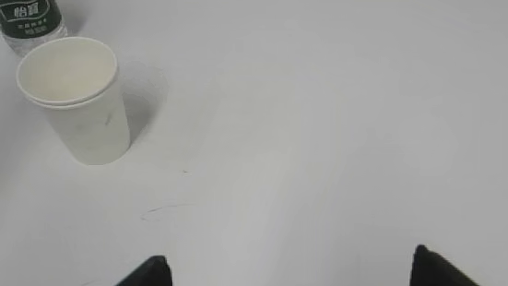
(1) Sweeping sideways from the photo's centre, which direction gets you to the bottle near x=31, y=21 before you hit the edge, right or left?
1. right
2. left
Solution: 2. left
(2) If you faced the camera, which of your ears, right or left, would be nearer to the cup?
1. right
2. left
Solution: 1. right
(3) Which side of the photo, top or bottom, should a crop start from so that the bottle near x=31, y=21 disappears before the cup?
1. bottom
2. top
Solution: 2. top
